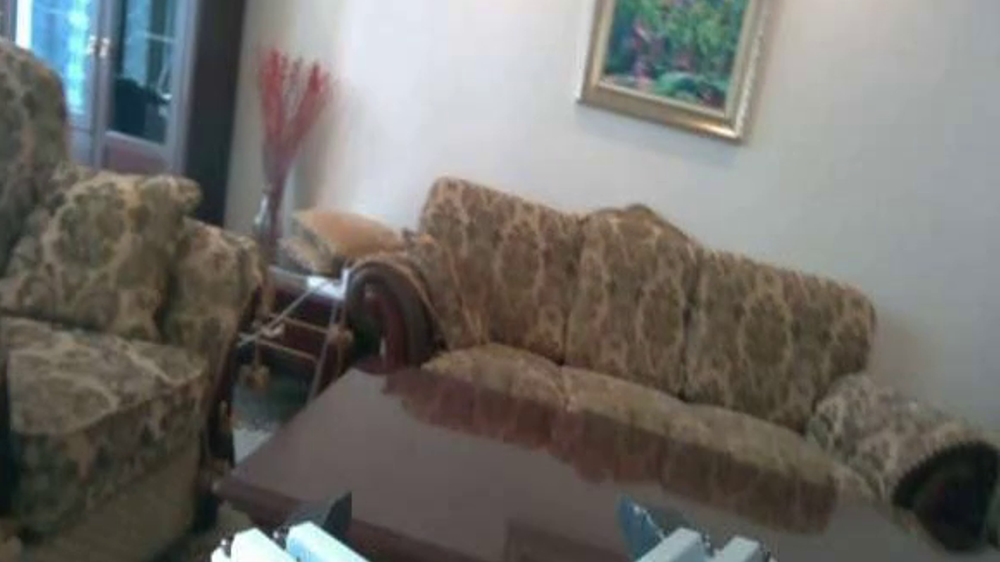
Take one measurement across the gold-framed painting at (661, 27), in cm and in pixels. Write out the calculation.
True span ≈ 77.6 cm
Endpoints: (595, 14), (762, 48)
Span in pixels = √((762 − 595)² + (48 − 14)²) = 170 px
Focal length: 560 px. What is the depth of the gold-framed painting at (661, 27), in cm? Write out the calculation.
Depth = focal length × true span ÷ span in pixels = 560 × 77.6 ÷ 170 = 255.6 cm
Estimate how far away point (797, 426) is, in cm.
234.8
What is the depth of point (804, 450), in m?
2.01
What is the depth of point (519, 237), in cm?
253.6
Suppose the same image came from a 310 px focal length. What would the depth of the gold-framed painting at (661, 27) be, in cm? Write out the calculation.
Depth = focal length × true span ÷ span in pixels = 310 × 77.6 ÷ 170 = 141.5 cm
